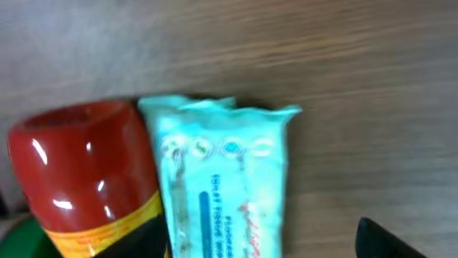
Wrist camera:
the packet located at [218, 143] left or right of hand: Left
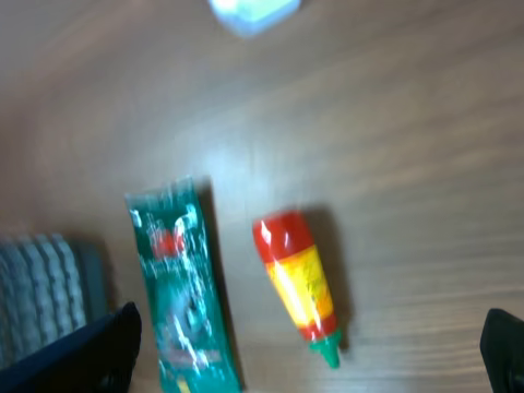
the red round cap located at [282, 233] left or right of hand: Left
